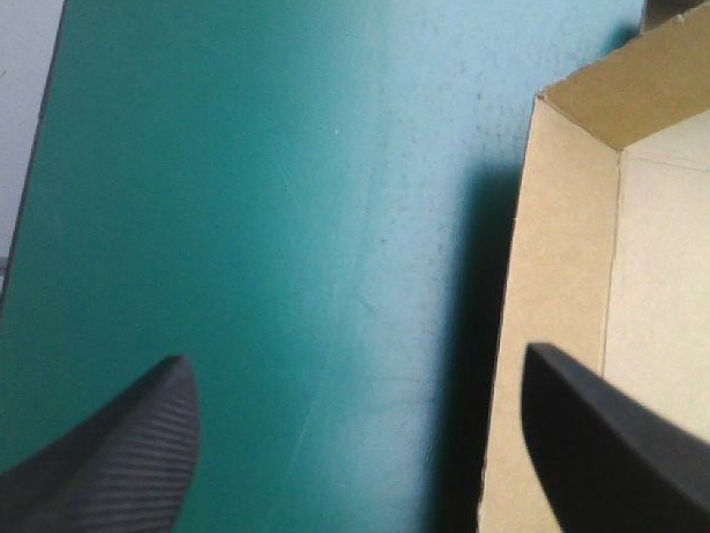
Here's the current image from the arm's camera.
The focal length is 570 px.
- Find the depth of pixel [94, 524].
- I'd say 3.0 inches.
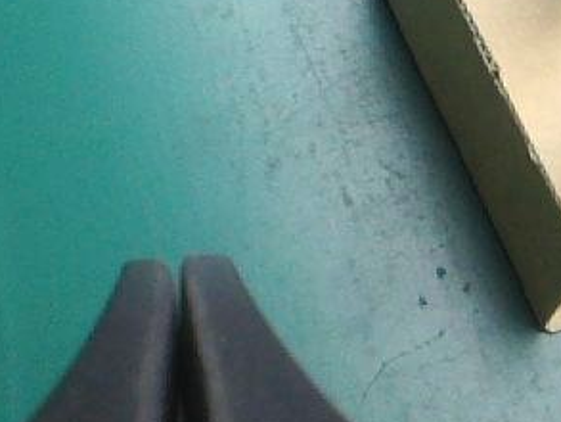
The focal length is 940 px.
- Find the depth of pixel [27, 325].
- I'd say 15.6 inches.
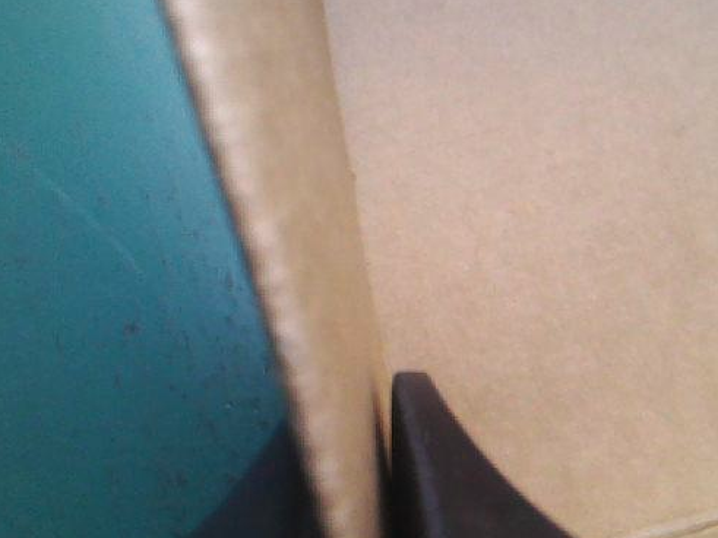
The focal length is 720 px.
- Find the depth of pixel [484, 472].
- I'd say 3.4 inches.
